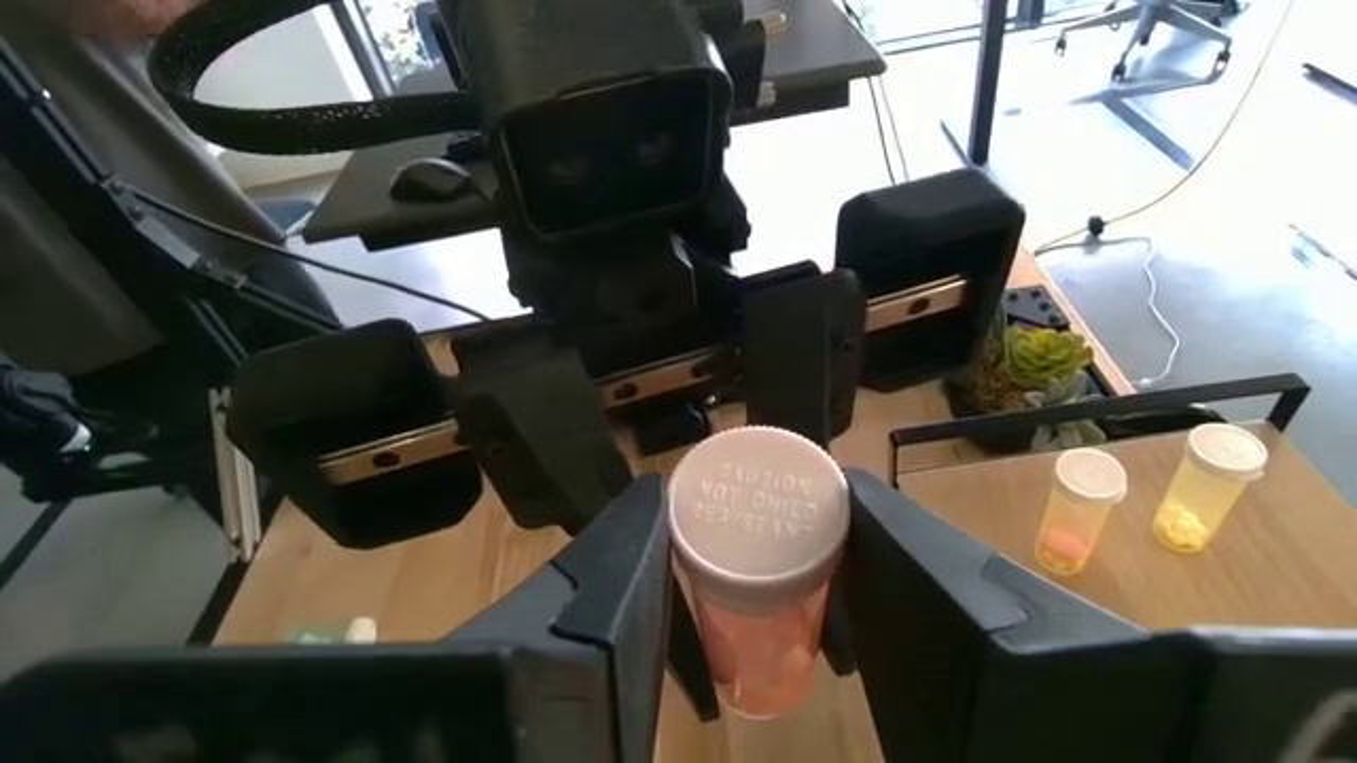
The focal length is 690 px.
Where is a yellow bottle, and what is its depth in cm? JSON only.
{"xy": [1222, 463], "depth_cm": 27.4}
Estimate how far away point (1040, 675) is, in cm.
5.3
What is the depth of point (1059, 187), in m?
2.363
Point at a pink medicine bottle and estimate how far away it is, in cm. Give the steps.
Location: (755, 484)
Endpoints: (683, 572), (832, 572)
Apparent span = 832 - 683 = 149 px
True span ≈ 2.0 cm
Depth = focal length * true span / apparent span = 690 * 2.0 / 149 = 9.3 cm
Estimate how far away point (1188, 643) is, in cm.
3.9
